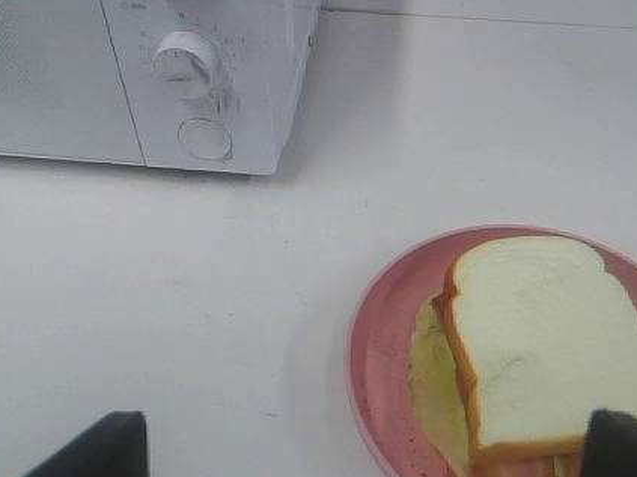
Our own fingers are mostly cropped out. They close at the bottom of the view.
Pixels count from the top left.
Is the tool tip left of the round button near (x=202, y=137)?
No.
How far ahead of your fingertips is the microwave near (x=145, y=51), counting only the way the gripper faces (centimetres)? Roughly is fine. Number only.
37
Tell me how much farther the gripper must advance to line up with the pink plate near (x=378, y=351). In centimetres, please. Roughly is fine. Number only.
29
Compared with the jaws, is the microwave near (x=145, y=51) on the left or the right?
left
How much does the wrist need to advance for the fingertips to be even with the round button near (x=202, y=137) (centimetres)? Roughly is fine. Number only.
40
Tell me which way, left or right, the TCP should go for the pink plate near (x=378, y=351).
right
